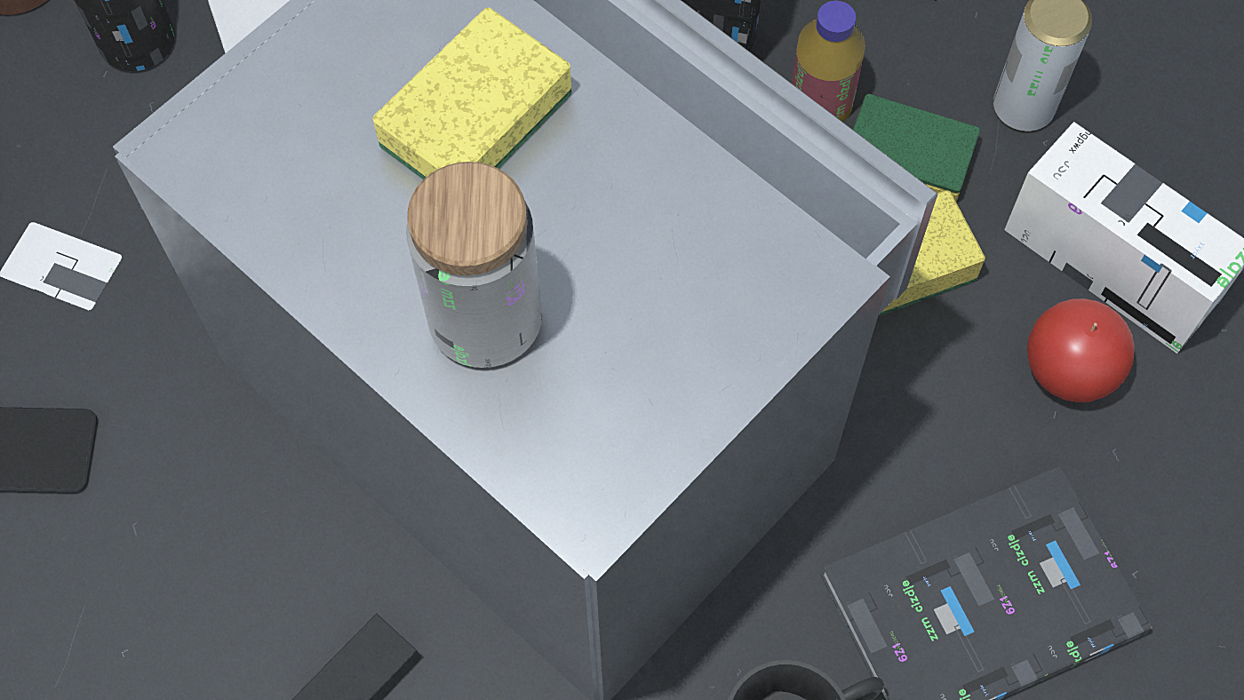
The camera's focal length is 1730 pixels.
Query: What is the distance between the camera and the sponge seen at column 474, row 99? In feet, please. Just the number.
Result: 3.5
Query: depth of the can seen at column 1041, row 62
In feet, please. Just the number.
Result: 4.5
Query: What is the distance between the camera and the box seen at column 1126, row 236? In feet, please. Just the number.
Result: 4.3
